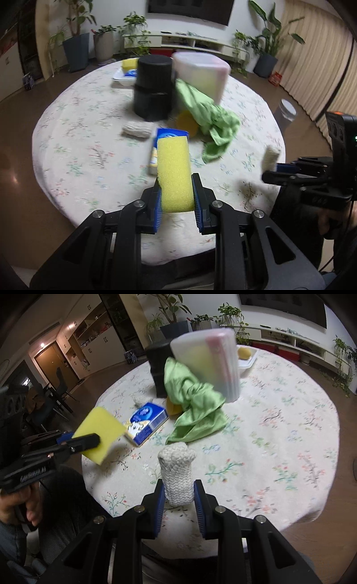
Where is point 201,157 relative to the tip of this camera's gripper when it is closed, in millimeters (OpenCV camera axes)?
(43, -9, 105)

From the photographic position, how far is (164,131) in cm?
22.4

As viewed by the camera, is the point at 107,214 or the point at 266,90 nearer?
the point at 107,214

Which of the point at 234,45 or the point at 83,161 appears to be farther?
the point at 234,45

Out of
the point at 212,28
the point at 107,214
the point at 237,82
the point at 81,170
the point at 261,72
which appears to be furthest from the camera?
the point at 261,72

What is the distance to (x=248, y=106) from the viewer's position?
37.6 centimetres

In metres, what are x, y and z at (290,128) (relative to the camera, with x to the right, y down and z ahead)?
(1.421, -0.180, 1.297)

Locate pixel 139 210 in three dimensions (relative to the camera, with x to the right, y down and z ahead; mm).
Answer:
(-22, 39, 70)

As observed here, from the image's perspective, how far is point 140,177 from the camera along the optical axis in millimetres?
197

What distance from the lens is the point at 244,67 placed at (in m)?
2.042

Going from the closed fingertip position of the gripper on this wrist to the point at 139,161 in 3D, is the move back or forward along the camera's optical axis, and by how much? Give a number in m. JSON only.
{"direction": "forward", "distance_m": 0.082}

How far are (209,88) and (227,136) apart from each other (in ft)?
0.318

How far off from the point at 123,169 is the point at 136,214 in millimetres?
147

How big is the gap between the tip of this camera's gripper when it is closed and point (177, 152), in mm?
37

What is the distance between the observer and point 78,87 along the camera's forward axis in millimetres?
329

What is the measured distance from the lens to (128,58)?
5.064ft

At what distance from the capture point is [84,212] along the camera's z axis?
14.3 centimetres

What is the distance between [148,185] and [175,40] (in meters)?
2.257

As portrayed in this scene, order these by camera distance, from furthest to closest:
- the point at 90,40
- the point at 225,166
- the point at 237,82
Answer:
the point at 90,40 > the point at 237,82 > the point at 225,166

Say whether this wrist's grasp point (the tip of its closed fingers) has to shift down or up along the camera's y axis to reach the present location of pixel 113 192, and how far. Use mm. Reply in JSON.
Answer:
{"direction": "down", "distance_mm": 37}

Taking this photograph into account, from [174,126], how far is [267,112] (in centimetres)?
32.7

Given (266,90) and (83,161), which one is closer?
(83,161)

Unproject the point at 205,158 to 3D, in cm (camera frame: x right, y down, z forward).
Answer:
(4.8, 2.7, 23.0)

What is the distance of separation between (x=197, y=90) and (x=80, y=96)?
319 millimetres

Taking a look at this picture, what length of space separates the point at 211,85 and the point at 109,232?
262mm

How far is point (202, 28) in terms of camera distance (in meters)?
1.644

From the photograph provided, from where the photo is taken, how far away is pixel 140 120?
0.270 meters
